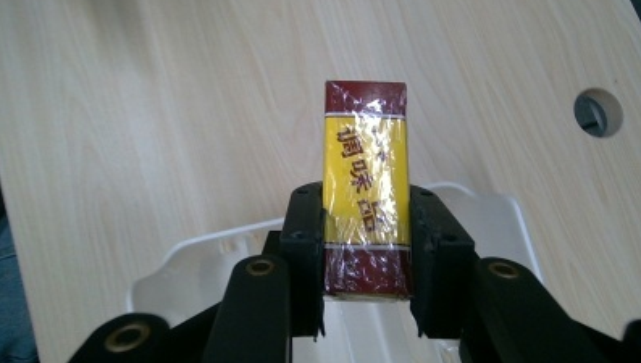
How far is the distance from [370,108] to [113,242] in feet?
0.867

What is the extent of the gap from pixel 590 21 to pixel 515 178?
181 mm

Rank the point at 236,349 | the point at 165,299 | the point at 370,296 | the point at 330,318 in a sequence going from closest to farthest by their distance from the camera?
the point at 236,349 → the point at 370,296 → the point at 165,299 → the point at 330,318

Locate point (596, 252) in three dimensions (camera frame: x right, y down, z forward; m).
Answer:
(0.243, 0.062, 0.301)

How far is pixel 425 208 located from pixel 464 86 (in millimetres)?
275

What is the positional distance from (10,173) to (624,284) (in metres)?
0.524

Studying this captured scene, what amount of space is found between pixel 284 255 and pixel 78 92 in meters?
0.314

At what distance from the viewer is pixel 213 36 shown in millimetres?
315

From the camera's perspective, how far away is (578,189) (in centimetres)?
31.0

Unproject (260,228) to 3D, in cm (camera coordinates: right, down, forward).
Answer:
(-4.1, 3.2, 24.1)

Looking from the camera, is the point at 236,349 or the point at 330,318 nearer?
the point at 236,349

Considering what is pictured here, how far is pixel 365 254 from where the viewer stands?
8.7 cm

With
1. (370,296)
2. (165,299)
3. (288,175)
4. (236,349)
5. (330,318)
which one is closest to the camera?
(236,349)

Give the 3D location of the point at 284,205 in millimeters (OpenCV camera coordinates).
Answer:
(-29, 20, 293)

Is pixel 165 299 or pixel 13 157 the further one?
pixel 13 157

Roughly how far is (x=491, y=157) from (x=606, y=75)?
0.147m

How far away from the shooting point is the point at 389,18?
12.92 inches

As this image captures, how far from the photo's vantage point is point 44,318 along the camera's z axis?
0.883ft

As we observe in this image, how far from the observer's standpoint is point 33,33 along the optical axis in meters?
0.306

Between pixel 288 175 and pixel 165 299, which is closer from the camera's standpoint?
pixel 165 299

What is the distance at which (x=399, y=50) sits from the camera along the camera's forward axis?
0.323 m

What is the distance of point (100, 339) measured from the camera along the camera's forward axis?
0.055 meters

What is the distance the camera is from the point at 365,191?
9.2 cm
